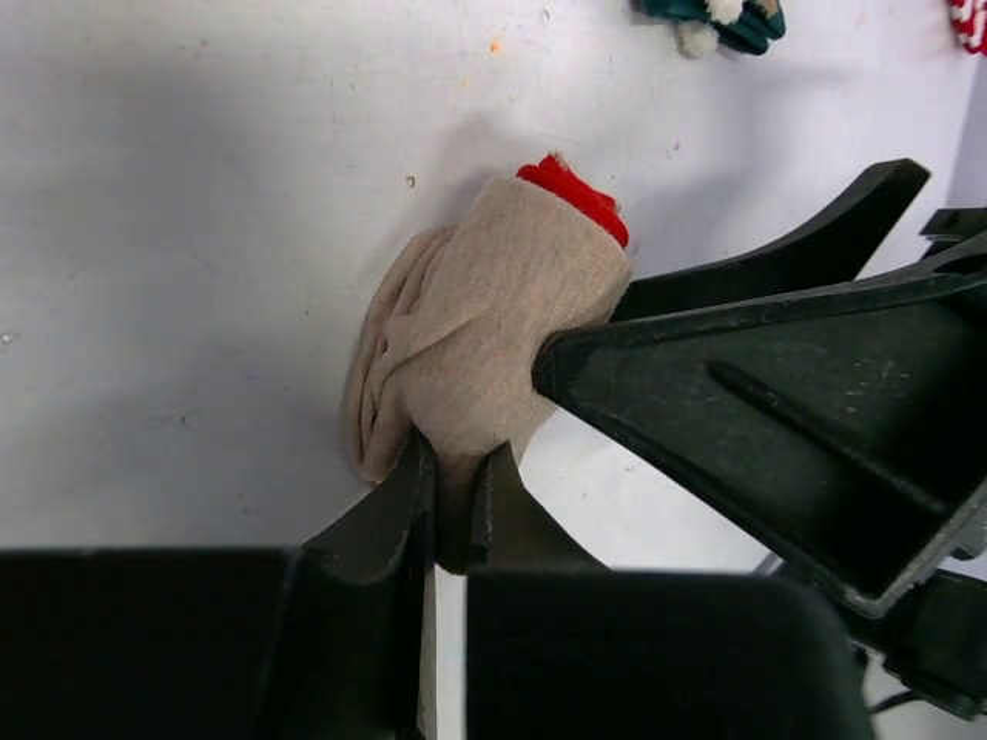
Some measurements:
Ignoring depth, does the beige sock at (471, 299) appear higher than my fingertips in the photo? Yes.
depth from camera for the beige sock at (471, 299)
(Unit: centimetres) Approximately 12.9 cm.
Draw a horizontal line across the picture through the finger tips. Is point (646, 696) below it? Yes.
